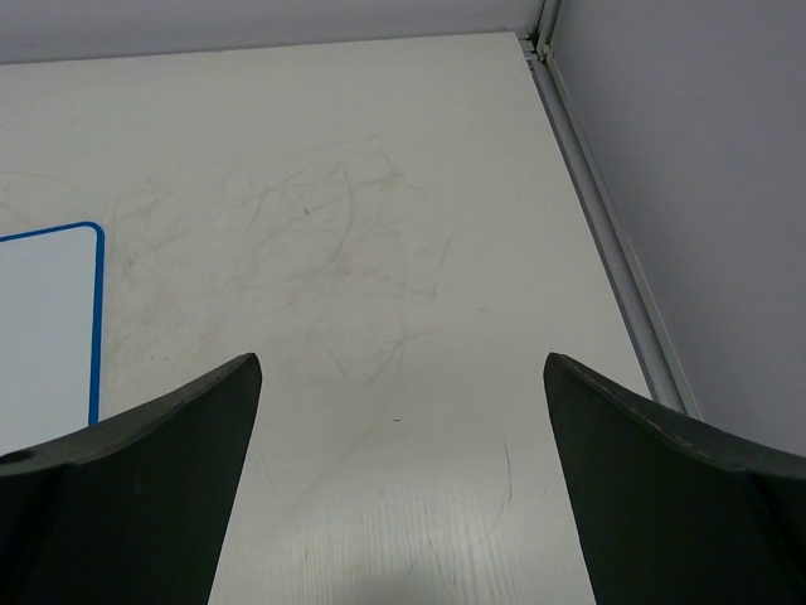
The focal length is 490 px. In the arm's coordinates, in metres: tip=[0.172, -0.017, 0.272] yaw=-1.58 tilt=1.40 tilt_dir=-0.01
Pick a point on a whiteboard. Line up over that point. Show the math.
Whiteboard: pixel (44, 328)
Where the gripper would land: (398, 501)
Offset right in the image ~ -0.323 m
Offset up in the image ~ 0.146 m
Image right, in the arm's axes = (cos(yaw), sin(yaw)) = (cos(-1.58), sin(-1.58)) = (-0.009, -1.000)
Image up, in the arm's axes = (-sin(yaw), cos(yaw)) = (1.000, -0.009)
Move = offset right * image right + offset up * image up = -0.323 * (-0.009, -1.000) + 0.146 * (1.000, -0.009) = (0.149, 0.322) m
Goal = tip + move = (0.172, -0.017) + (0.149, 0.322) = (0.321, 0.305) m
Length of the move = sqrt(0.149**2 + 0.322**2) = 0.355 m
Already lined up (within 0.02 m)? 0.355 >= 0.02, so no
